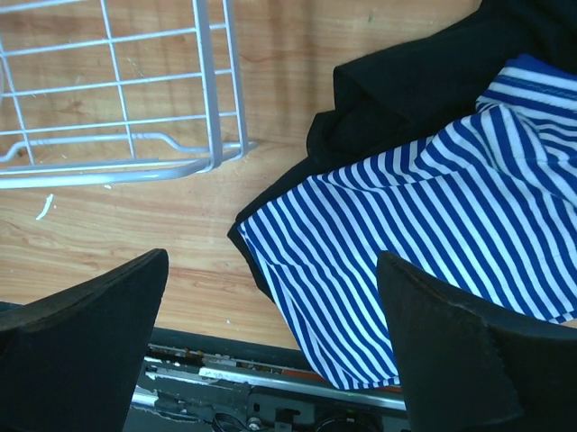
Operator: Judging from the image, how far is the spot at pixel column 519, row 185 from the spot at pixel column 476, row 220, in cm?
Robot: 3.3
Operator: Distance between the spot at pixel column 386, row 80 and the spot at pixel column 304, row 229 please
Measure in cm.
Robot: 11.6
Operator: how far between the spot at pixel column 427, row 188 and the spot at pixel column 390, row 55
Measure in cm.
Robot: 8.9
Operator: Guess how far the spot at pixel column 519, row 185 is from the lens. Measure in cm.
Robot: 21.7
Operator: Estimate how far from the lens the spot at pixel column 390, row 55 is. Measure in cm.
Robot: 22.3
